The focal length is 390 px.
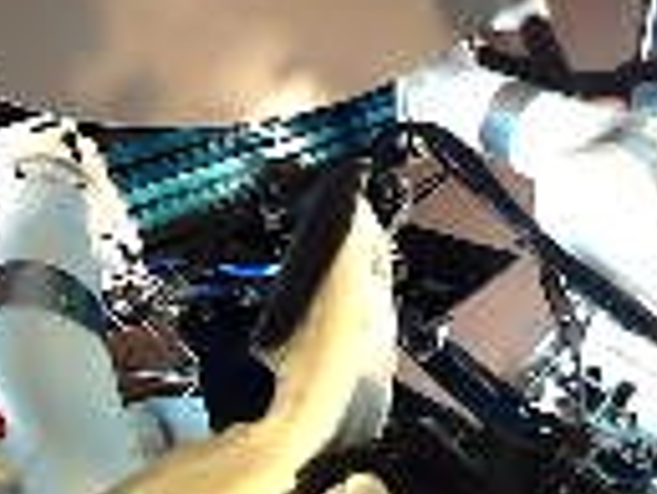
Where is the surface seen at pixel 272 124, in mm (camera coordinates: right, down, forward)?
(-61, -120, 399)

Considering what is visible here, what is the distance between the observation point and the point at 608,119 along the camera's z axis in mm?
269

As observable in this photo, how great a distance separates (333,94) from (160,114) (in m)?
0.140

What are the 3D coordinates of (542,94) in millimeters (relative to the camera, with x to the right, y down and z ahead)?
(206, -137, 317)

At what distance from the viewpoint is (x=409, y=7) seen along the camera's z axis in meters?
0.291

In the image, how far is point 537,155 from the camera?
1.033 feet

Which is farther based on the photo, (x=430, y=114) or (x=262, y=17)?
(x=430, y=114)

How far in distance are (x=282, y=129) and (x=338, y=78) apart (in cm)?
11.3

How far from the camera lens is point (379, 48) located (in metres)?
0.306

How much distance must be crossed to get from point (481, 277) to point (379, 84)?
23.2cm

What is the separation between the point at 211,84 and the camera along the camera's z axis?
0.887 feet

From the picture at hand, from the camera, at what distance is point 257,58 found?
0.271 metres

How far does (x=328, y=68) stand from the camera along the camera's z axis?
0.300 metres

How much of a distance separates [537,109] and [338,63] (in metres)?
0.193

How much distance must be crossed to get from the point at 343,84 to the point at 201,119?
12.1 centimetres

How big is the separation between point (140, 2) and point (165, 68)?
4.8 cm

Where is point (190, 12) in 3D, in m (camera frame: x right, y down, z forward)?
(-0.103, -0.143, 0.232)

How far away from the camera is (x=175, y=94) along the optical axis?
265mm

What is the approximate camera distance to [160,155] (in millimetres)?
369
